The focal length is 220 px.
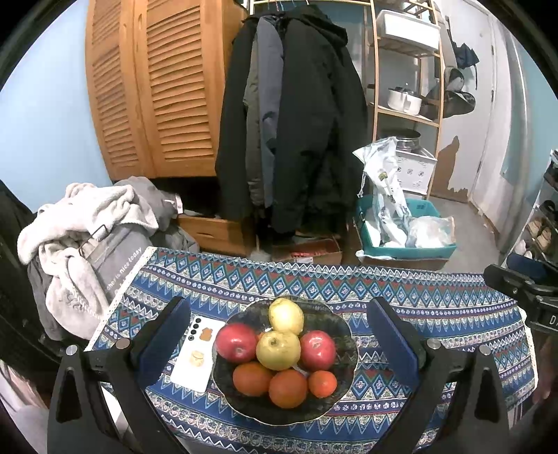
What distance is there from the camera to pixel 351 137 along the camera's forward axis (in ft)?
1.85

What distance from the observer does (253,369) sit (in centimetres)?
28.5

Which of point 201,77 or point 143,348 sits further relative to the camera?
point 201,77

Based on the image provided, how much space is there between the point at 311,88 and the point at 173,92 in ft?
1.57

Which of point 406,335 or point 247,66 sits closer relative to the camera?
point 406,335

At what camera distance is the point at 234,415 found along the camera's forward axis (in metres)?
0.25

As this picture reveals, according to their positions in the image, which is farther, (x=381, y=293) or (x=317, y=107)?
(x=317, y=107)

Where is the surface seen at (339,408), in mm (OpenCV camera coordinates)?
(100, 279, 253)

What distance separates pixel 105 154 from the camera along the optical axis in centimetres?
77.1

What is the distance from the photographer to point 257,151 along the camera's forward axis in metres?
0.57

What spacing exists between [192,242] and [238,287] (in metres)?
0.61

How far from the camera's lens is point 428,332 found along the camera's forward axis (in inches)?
13.52

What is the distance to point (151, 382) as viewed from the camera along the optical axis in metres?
0.06

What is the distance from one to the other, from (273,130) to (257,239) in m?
0.59

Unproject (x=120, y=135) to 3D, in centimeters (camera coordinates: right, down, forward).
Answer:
(-70.7, -44.9, 69.1)

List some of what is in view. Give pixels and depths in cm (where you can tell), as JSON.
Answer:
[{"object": "patterned tablecloth", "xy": [436, 300], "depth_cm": 39.2}, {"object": "white phone", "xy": [197, 353], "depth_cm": 34.2}, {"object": "teal crate", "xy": [408, 227], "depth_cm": 60.9}, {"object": "dark glass bowl", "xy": [344, 335]}]

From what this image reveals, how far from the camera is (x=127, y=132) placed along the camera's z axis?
2.224 feet

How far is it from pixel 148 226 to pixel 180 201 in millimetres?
439
